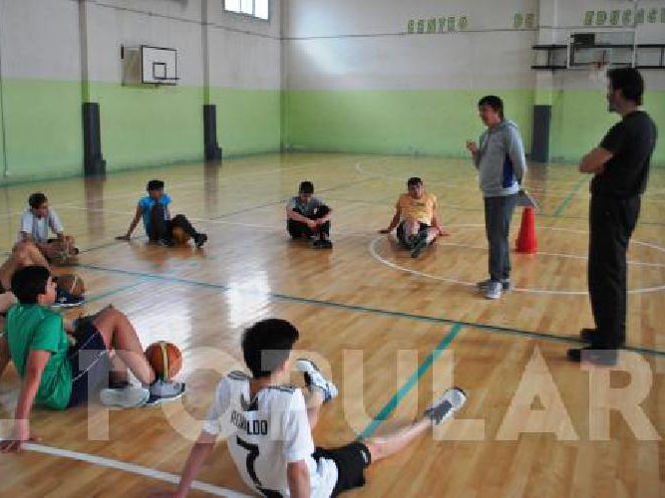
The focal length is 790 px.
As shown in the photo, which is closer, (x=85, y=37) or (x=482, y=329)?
(x=482, y=329)

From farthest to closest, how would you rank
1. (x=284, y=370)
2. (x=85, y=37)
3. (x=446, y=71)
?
(x=446, y=71)
(x=85, y=37)
(x=284, y=370)

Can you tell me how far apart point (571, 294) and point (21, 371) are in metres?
4.59

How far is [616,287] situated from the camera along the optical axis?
4906mm

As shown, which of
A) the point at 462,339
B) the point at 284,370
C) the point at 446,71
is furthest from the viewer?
the point at 446,71

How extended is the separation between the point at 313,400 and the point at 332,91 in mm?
20458

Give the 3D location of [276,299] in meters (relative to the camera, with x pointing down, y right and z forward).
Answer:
(0.41, -0.46, 6.44)

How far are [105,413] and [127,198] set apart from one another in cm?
905

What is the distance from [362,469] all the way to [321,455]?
0.23m

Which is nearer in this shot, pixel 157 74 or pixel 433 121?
pixel 157 74

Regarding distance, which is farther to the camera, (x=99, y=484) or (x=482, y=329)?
(x=482, y=329)

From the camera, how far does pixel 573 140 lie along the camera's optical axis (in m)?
20.8

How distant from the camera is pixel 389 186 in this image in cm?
1497

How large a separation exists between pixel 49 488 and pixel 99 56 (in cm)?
1479

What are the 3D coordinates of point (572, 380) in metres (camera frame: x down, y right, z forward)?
(0.78, 1.41, 4.72)

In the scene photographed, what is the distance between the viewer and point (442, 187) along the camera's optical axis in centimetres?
1496

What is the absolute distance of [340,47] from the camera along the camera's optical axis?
76.8 feet

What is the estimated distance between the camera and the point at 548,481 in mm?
3483

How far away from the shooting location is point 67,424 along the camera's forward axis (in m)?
3.92

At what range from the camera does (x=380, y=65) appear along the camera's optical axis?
75.4 ft

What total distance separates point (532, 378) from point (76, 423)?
8.56 feet

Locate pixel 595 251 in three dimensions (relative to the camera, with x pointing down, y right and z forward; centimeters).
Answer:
(2, 160, 491)

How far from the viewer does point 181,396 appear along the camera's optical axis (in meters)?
4.34
